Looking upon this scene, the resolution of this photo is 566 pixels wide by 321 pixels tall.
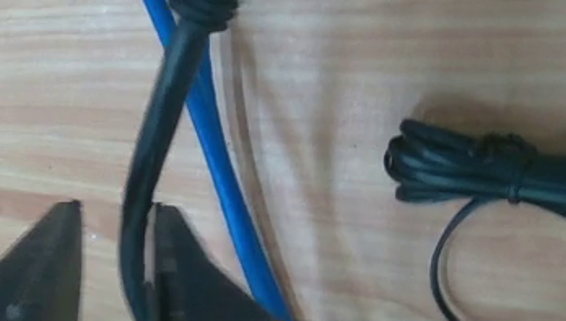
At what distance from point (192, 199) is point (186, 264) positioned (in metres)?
0.130

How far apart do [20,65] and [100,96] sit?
3.5 cm

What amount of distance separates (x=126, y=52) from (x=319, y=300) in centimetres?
10.0

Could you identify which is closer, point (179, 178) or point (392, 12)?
point (392, 12)

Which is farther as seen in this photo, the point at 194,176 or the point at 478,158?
the point at 194,176

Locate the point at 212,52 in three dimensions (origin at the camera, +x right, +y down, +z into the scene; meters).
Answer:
(-0.022, -0.032, 0.208)

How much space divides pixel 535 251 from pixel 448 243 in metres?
0.021

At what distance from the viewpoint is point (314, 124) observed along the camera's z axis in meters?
0.206

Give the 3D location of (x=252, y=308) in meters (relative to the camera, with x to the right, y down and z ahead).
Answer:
(-0.004, 0.019, 0.091)

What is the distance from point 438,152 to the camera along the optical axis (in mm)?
182

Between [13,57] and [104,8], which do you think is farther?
[13,57]

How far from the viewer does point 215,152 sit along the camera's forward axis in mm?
209

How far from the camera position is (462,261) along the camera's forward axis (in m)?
0.208

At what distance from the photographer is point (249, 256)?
0.219 meters

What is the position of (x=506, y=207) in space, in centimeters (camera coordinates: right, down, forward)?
(5.6, 1.2, 19.7)

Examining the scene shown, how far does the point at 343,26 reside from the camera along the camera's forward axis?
0.630ft

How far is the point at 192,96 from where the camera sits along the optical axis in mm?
204

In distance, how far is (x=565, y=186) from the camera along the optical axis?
0.173m

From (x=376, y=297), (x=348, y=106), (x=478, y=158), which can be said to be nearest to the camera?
(x=478, y=158)

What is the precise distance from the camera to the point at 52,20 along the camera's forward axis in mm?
224

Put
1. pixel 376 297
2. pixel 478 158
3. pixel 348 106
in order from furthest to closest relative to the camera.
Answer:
pixel 376 297
pixel 348 106
pixel 478 158

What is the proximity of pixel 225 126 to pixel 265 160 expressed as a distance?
0.016m
